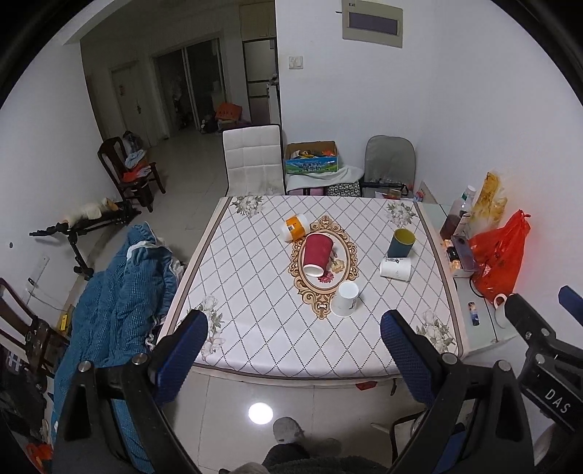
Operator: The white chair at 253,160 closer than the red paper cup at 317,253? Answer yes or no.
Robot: No
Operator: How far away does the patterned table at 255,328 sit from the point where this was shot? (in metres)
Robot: Approximately 0.573 meters
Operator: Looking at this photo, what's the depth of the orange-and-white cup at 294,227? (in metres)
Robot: Approximately 0.740 meters
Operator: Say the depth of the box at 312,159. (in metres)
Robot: Approximately 1.370 meters
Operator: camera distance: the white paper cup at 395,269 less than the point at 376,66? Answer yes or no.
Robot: Yes
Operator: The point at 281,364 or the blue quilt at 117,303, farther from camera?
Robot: The blue quilt at 117,303
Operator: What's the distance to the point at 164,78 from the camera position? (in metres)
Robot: Approximately 3.244 meters
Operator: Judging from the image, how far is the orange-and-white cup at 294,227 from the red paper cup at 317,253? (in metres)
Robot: Approximately 0.138 meters
